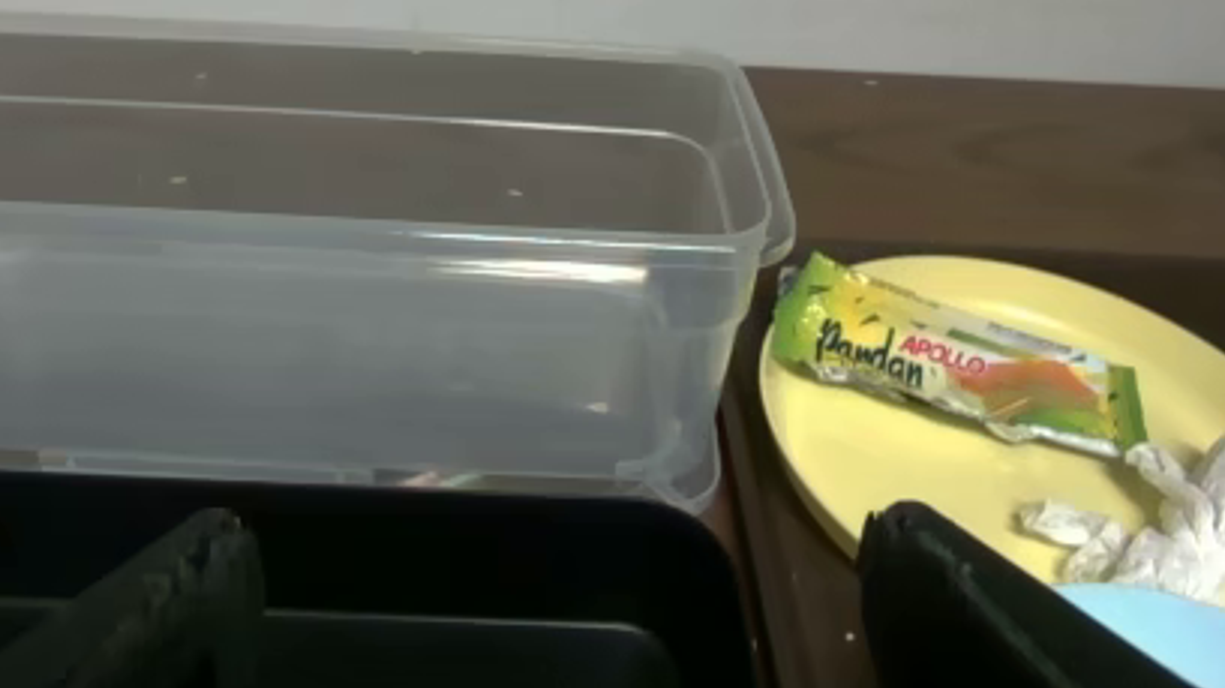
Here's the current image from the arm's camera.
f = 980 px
**Tell me how far into the scene the yellow plate sits, measured from the camera. A rough figure will do.**
33 cm.

**Need the snack wrapper's length. A rough figure will do.**
13 cm.

**Work out how far the snack wrapper is from the camera's viewpoint. A rough figure will do.**
36 cm.

